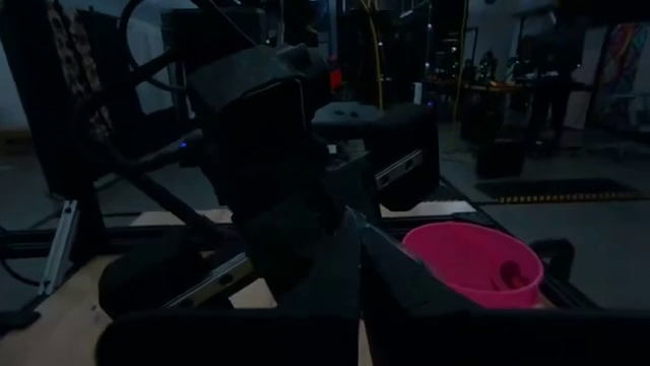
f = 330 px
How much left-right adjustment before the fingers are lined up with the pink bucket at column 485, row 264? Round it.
Right: 7 inches.

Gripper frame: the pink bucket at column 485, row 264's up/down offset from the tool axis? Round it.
Down: 7 inches.

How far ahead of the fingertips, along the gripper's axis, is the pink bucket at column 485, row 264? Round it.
10 inches.

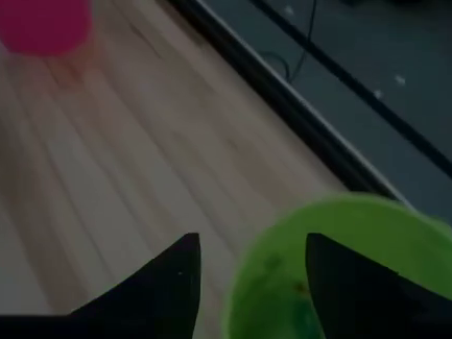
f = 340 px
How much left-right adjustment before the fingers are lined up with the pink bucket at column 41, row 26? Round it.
Left: 8 inches.

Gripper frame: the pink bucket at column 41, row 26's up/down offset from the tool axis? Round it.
Up: 4 inches.

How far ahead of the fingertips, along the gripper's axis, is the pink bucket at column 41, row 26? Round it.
12 inches.

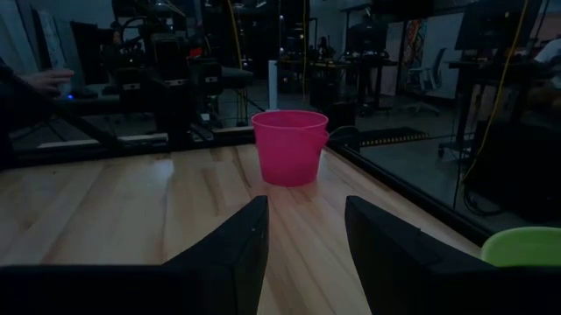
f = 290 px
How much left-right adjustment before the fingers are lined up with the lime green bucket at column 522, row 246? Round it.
Right: 6 inches.

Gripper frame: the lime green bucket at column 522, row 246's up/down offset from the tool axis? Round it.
Down: 3 inches.

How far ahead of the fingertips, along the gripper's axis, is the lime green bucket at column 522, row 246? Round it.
3 inches.

